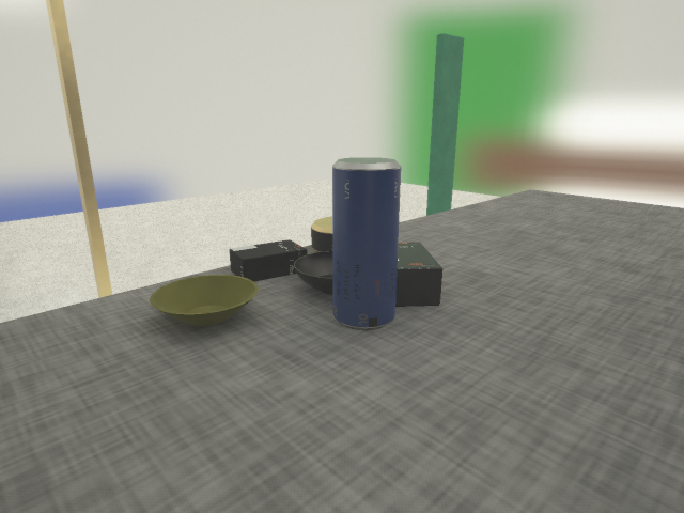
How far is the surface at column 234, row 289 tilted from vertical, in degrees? 48
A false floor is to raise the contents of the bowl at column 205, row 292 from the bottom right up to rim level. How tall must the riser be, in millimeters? 20
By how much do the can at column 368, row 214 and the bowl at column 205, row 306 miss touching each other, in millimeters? 65
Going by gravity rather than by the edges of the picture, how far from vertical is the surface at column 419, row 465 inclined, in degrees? 90
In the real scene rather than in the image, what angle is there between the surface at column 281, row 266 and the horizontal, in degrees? 90
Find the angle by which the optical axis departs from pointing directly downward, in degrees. 72
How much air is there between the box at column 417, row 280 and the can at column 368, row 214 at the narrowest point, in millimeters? 7
